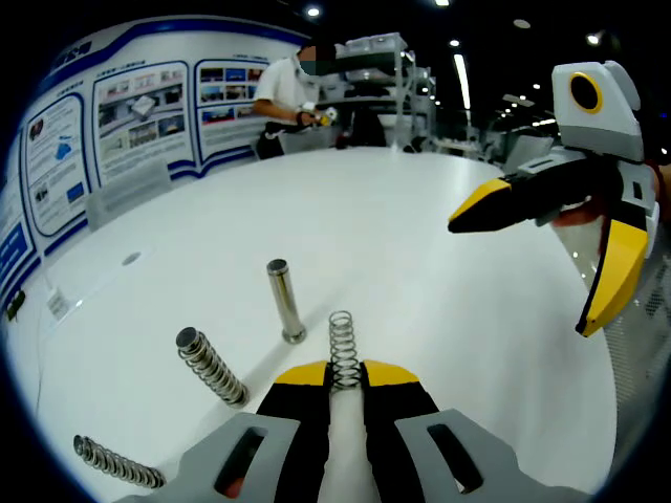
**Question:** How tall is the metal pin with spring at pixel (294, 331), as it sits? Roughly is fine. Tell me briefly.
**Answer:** Its top is 6 cm up.

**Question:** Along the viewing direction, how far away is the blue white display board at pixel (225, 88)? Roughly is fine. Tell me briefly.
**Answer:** About 153 cm.

